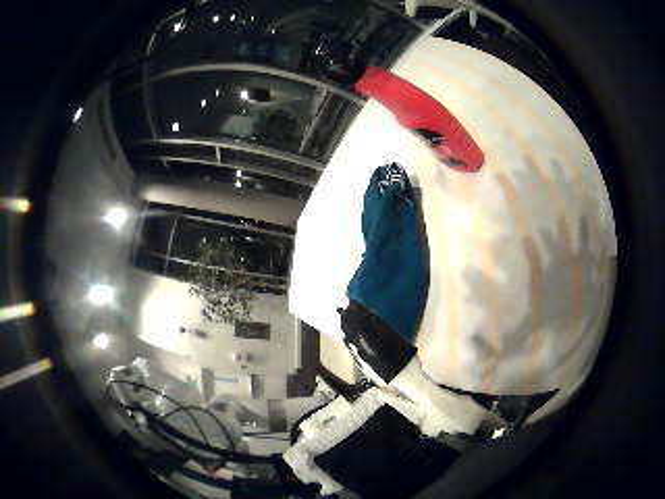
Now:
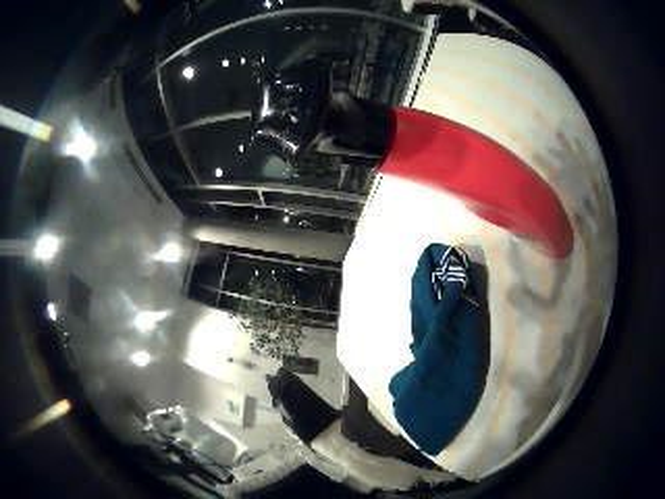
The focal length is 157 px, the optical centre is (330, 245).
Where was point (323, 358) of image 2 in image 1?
[273, 322]
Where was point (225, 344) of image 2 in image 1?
[176, 313]
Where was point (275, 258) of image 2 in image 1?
[226, 221]
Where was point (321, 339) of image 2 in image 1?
[271, 304]
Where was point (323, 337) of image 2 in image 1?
[273, 302]
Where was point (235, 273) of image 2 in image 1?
[185, 238]
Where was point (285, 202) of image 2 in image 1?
[242, 162]
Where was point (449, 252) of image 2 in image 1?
[391, 166]
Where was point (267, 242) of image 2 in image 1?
[218, 203]
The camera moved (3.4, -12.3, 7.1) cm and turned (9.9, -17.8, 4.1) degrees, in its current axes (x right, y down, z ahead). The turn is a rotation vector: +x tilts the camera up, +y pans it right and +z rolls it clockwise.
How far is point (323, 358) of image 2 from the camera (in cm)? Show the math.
Same point in image 1: (273, 322)
Lens distortion: too large to triangulate
Estimated depth ≈ 275.5 cm
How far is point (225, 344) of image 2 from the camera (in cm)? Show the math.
Same point in image 1: (176, 313)
Lens distortion: too large to triangulate
Estimated depth ≈ 261.2 cm
